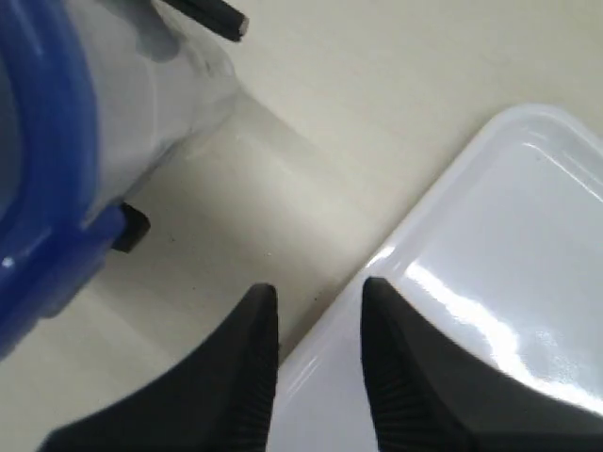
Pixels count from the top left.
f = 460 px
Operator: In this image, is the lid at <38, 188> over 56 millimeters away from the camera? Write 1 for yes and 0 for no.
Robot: 1
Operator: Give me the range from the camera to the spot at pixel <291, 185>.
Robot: Close to 25.5 centimeters.
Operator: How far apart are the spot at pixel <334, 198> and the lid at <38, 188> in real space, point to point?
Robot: roughly 18.5 centimeters
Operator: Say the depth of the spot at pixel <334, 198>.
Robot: The camera is 25.4 centimeters from the spot at pixel <334, 198>.
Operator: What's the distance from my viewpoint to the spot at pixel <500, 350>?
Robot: About 24.8 centimeters.
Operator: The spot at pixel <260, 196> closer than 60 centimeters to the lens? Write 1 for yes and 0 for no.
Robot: 1
